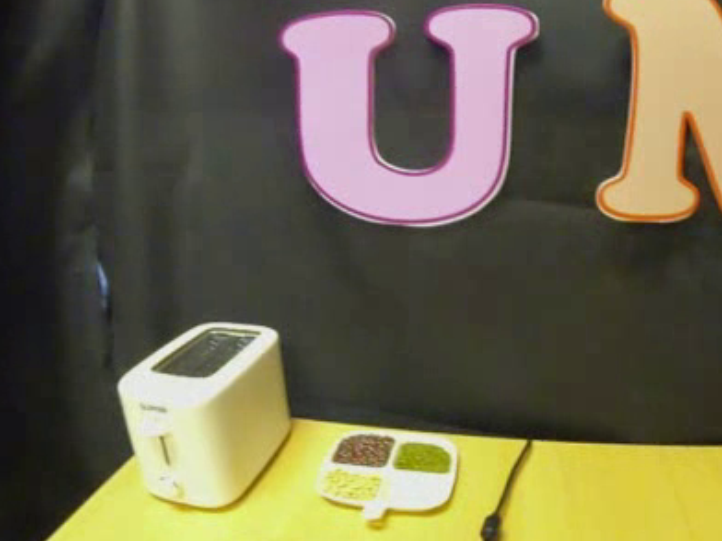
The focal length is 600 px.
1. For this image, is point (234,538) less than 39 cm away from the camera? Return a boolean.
false
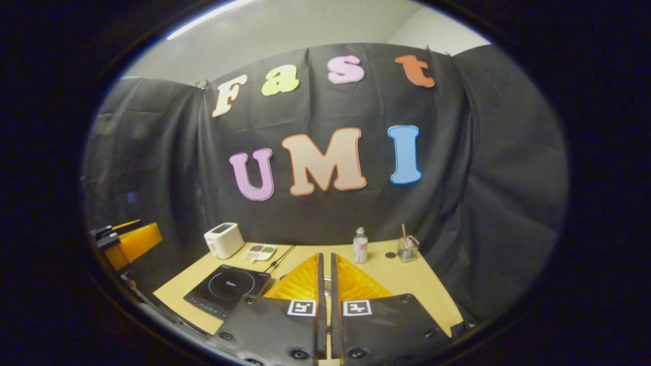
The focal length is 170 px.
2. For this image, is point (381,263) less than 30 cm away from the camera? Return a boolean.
false
